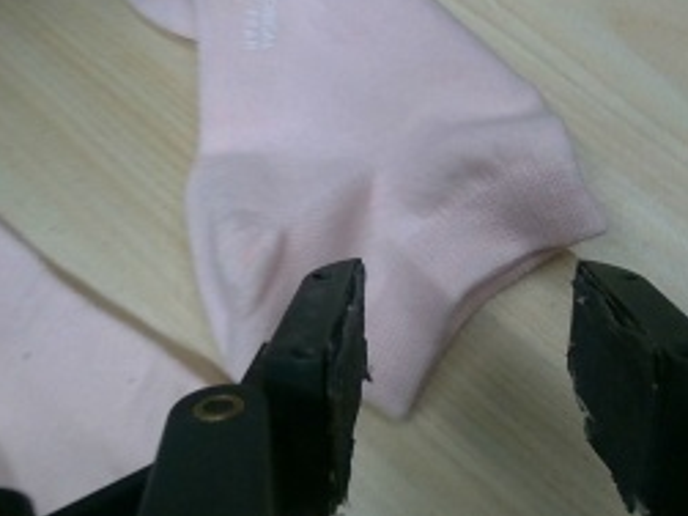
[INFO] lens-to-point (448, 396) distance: 0.128 m.
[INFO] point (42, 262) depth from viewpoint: 0.155 m.
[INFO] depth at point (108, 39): 0.167 m.
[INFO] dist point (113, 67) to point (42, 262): 0.054 m.
